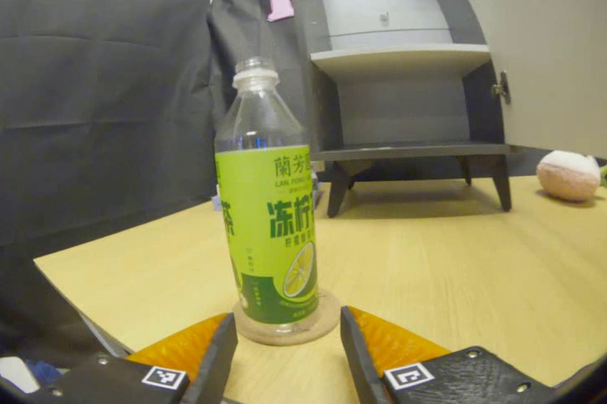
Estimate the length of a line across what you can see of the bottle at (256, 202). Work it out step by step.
Actual span ≈ 5.6 cm
Edge pixels: (221, 206), (312, 196)
Span in the image = sqrt((312 - 221)^2 + (206 - 196)^2) = 92 px
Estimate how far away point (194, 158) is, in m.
1.028
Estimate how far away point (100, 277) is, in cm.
25.9
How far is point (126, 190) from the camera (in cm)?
81.3
